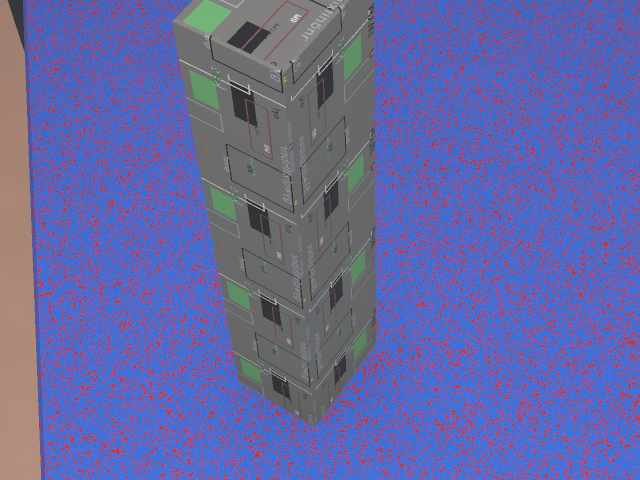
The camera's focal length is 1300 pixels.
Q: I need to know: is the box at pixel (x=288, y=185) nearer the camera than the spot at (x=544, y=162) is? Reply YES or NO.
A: YES
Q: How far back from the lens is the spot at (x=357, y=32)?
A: ~37 cm
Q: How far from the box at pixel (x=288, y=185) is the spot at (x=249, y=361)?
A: ~13 cm
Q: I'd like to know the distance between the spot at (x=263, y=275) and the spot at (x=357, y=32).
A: ~10 cm
